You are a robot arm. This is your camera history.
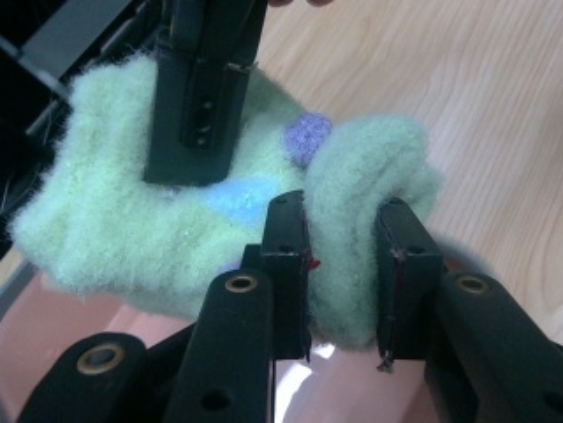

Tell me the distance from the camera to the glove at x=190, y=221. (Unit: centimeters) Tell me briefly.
It's 9.6cm away.
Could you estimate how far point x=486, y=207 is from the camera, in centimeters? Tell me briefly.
23.5cm from the camera.
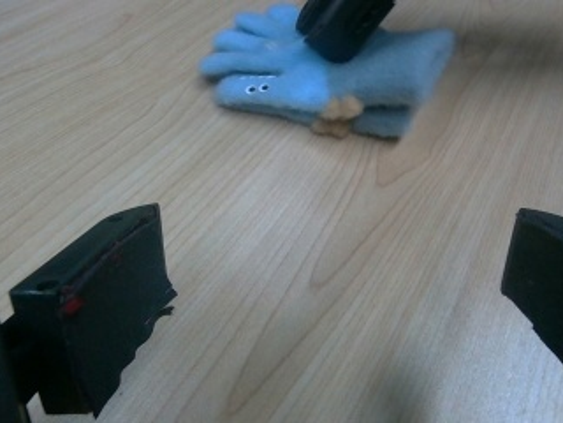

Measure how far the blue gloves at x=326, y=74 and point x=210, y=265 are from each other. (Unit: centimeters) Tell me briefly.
approx 11.2cm
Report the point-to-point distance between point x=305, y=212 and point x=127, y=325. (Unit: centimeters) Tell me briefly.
Around 9.7cm, point to point.
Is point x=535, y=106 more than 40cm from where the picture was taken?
No
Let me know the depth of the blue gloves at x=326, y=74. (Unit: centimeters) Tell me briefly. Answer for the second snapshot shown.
It's about 19.2cm away.
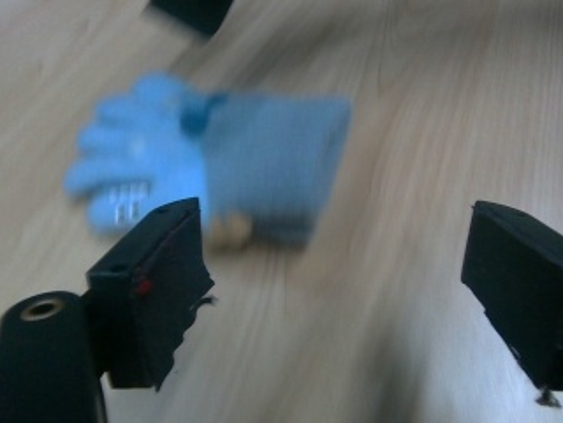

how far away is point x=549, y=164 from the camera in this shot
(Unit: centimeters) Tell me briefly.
Approximately 16.3cm.
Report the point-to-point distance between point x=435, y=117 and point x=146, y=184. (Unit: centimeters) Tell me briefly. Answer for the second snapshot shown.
I'd say 15.0cm.
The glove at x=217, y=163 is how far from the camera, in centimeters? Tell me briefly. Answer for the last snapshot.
Depth: 17.0cm.
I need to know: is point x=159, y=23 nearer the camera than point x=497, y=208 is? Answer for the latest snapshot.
No
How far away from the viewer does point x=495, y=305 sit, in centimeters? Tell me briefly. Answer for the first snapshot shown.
About 6.3cm.
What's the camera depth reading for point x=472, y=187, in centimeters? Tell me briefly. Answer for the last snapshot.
The depth is 16.2cm.
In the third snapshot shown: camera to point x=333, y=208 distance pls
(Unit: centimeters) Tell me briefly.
Point x=333, y=208 sits about 16.5cm away.
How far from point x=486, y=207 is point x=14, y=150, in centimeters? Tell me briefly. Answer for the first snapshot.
It's about 178.8cm.
